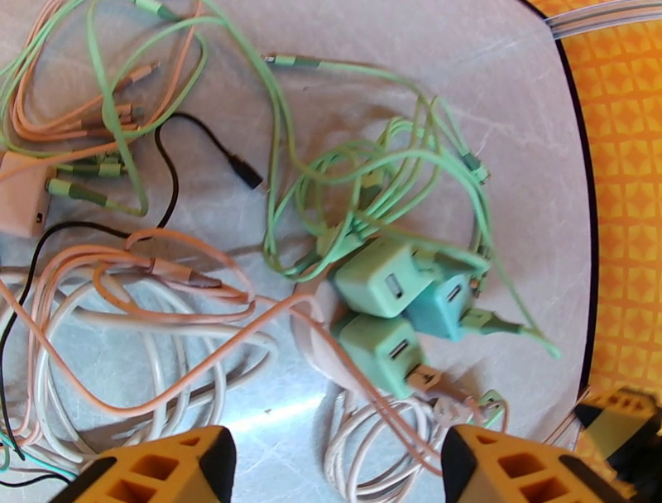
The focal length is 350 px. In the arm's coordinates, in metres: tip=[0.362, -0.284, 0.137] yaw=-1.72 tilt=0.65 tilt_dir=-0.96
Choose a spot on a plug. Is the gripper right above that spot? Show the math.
Plug: at (382, 347)
Spot straight below the gripper: (234, 336)
Offset right in the picture ≈ 0.053 m
Offset up in the picture ≈ 0.006 m, after correcting for the viewing angle (in raw pixels, the point is below the landing spot)
Picture right, in the arm's axes = (cos(yaw), sin(yaw)) = (cos(-1.72), sin(-1.72)) = (-0.149, -0.989)
Picture up, in the arm's axes = (-sin(yaw), cos(yaw)) = (0.989, -0.149)
Move = offset right · picture right + offset up · picture up = 0.053 · (-0.149, -0.989) + 0.006 · (0.989, -0.149) = (-0.002, -0.053) m
Goal = tip + move = (0.362, -0.284) + (-0.002, -0.053) = (0.360, -0.337) m
Distance to move = √((-0.002)² + (-0.053)²) = 0.053 m
Lined up (within 0.02 m)? 0.053 ≥ 0.02, so no
